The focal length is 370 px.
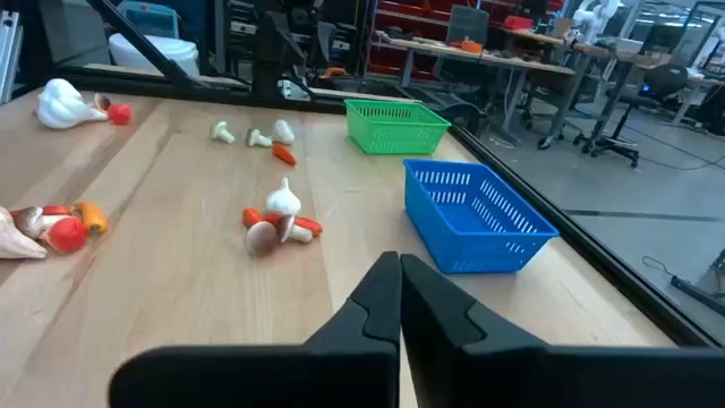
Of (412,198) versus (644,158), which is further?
(644,158)

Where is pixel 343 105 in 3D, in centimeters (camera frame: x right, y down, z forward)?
(-3.7, -19.7, 72.9)

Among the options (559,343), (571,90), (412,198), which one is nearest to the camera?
(559,343)

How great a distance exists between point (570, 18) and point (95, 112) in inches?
151.47

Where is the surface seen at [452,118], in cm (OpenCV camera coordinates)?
(19.1, -18.5, 78.2)

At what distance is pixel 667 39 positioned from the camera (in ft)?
10.373

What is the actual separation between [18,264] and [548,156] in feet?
12.237

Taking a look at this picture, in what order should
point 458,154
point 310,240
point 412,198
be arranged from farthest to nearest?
1. point 458,154
2. point 412,198
3. point 310,240

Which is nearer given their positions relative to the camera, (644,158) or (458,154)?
(458,154)

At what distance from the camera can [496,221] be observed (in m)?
0.421

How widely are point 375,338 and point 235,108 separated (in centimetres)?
67.9

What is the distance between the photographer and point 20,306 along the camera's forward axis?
249mm

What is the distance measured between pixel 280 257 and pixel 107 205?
7.21 inches

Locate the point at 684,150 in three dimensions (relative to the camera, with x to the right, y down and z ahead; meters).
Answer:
(3.631, -0.622, 4.107)

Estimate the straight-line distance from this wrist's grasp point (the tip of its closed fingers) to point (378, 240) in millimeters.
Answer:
278

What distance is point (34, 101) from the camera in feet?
1.791

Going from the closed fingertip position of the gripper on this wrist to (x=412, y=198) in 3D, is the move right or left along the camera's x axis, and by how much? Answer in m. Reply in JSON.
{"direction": "right", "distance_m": 0.046}

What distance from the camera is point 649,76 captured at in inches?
122.21

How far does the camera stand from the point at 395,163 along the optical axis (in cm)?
56.7

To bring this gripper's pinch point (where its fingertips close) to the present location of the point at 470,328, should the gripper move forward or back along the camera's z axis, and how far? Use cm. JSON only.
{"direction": "back", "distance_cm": 4.5}

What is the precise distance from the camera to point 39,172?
0.388 metres

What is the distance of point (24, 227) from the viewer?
0.954ft

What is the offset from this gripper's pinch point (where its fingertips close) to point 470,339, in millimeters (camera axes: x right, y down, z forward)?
(7, 4, -49)

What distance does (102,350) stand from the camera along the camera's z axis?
231 millimetres

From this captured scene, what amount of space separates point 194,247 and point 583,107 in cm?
463.3

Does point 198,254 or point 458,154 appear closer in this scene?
point 198,254

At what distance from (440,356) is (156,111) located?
0.655 meters
